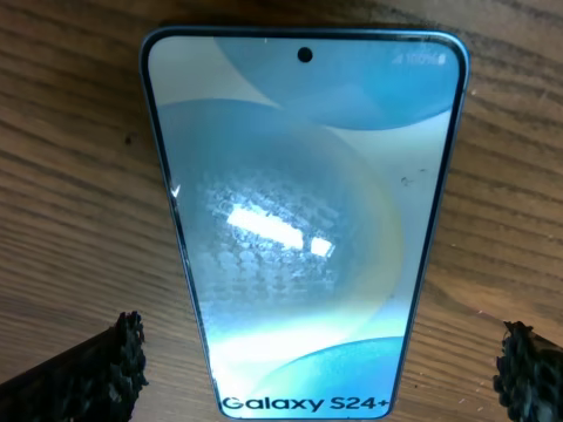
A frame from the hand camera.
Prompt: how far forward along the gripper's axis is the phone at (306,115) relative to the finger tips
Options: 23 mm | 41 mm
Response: 23 mm

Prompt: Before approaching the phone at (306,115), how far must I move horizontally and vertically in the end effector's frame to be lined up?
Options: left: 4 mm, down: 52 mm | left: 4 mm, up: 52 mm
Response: left: 4 mm, up: 52 mm

